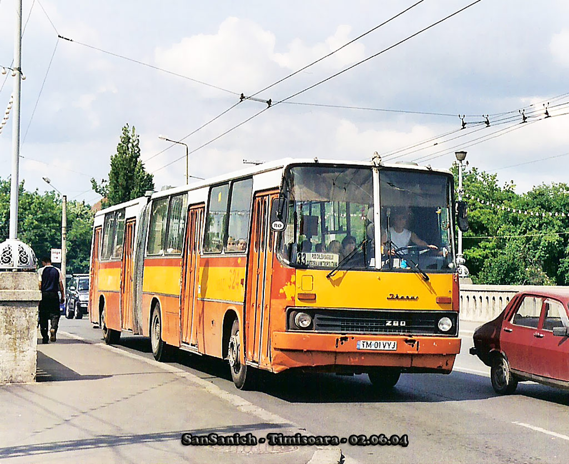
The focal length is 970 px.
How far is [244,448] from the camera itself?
906cm

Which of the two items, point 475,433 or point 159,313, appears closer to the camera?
point 475,433

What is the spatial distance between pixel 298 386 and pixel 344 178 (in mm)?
3670

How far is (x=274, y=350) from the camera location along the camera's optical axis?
40.4ft

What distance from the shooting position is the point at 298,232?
1238cm

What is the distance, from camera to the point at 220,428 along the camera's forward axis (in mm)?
10078

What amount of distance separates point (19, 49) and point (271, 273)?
22.6 ft

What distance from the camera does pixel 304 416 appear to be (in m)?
11.3

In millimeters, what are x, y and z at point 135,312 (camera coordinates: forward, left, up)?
(20828, 3185, -1715)

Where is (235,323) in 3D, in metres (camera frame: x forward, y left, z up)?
(14.12, 0.71, -1.33)

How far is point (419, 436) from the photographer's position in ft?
32.6

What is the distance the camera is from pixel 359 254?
40.9ft

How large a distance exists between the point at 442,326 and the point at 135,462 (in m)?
5.62

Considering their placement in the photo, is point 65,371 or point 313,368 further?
point 65,371

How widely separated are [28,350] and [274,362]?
3.54 meters

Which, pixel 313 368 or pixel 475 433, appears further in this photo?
pixel 313 368

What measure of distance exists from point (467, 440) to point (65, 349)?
12.6 meters

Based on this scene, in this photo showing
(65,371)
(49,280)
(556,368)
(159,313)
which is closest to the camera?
(556,368)

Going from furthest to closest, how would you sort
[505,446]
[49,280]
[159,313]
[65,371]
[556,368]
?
[49,280] > [159,313] > [65,371] > [556,368] > [505,446]

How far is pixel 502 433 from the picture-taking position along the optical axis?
33.5ft

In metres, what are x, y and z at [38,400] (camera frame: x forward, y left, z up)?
(11.81, 2.99, -2.05)

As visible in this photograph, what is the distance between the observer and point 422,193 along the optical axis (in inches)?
510

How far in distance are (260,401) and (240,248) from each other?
2.51m
